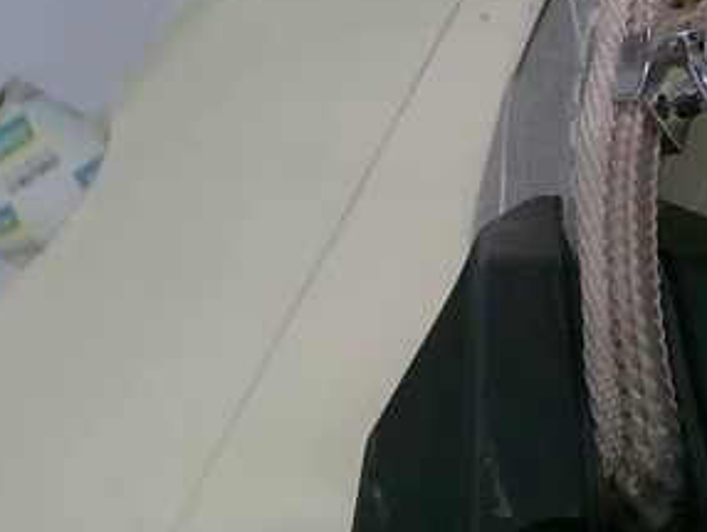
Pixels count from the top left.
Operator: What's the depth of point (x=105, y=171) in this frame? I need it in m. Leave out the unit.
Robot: 0.543
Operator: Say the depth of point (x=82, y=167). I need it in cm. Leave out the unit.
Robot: 55.2
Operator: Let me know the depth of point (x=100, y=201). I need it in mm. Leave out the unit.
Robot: 523
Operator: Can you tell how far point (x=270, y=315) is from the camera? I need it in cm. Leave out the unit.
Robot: 30.5
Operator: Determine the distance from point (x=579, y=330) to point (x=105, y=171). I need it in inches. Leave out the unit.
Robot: 19.7
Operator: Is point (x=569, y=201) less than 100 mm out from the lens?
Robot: Yes.
